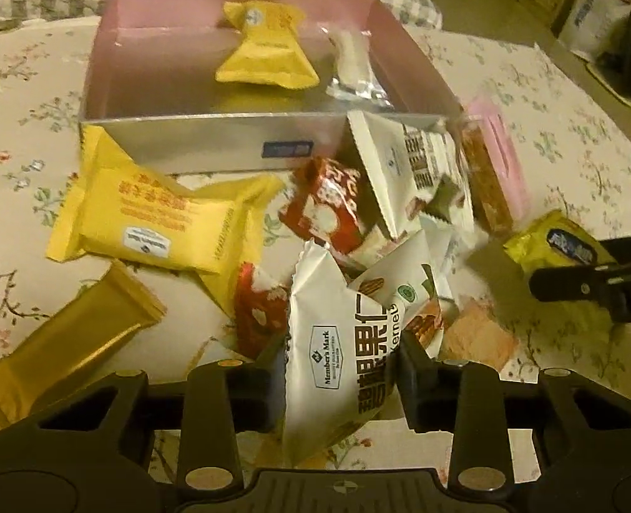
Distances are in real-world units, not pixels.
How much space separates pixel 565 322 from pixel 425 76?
0.214m

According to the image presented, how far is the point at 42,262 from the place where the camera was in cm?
22.3

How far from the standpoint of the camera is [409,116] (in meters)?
0.287

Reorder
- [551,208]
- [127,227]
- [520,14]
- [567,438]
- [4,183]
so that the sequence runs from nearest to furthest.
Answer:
[567,438]
[127,227]
[4,183]
[551,208]
[520,14]

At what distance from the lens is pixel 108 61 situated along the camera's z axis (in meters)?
0.312

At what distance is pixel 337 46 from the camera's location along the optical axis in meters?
0.366

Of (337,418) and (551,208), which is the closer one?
(337,418)

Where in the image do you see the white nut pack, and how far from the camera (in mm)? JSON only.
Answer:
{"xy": [339, 361], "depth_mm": 128}

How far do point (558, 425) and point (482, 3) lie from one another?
6.399ft

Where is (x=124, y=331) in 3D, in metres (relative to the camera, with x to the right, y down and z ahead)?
(-0.090, 0.036, 0.205)

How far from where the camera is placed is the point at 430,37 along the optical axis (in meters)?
0.477

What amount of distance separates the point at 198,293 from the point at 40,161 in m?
0.143

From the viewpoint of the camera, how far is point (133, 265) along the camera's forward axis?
0.777 ft

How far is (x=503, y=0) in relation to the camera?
1700mm

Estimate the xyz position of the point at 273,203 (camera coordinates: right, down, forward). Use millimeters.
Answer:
(-26, -32, 284)

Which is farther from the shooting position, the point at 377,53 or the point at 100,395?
the point at 377,53

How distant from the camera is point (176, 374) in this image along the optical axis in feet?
0.686

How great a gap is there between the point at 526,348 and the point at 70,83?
0.369 m
